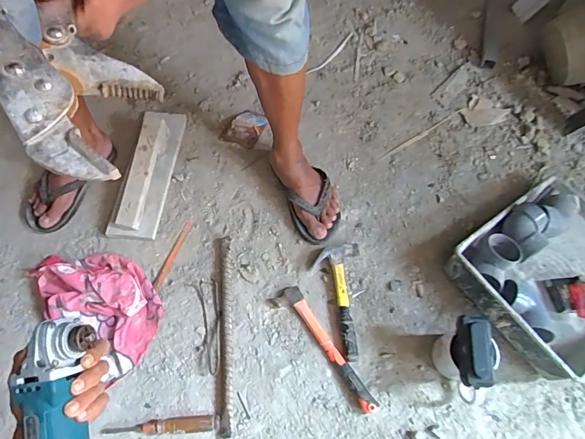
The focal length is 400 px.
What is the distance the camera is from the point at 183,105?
1.01 m

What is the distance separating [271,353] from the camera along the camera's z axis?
0.76 metres

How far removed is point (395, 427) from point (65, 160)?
0.70 m

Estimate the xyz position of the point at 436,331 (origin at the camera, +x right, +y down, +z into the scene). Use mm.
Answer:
(279, 216, 789)

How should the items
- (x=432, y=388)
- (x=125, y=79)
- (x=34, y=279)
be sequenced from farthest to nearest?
(x=34, y=279)
(x=432, y=388)
(x=125, y=79)

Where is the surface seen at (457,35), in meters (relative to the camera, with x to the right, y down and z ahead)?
(0.473, -0.528, 1.164)

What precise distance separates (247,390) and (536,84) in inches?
40.33

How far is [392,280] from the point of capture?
82.4cm

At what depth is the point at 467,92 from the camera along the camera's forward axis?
1047 mm

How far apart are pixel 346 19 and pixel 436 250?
0.73 m

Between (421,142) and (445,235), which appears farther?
(421,142)

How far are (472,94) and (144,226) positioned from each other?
0.86 metres

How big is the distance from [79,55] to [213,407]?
0.65 meters

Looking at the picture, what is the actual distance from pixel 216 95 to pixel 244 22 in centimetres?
51.2

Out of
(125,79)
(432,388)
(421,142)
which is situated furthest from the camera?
(421,142)

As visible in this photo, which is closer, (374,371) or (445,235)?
(374,371)

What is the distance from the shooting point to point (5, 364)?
0.74 metres

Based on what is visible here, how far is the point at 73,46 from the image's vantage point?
0.23 meters

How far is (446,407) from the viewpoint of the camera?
0.72 meters

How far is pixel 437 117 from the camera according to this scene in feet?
3.34

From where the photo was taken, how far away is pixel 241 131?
3.177 feet

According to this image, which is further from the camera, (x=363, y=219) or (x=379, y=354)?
(x=363, y=219)

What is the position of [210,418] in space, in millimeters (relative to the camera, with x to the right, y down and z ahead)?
(-144, 348, 707)
